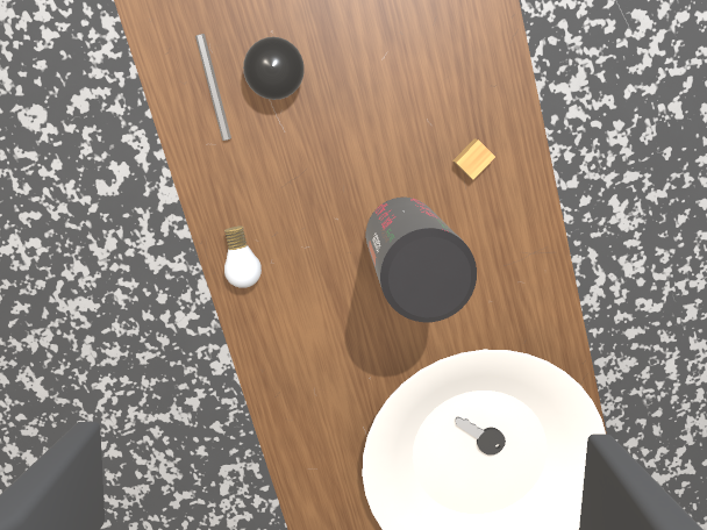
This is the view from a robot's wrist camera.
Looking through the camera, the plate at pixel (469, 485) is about 557 mm away.
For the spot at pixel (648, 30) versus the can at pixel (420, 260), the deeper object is the spot at pixel (648, 30).
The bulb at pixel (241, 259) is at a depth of 489 mm.
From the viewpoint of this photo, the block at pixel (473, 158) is 490 mm away.
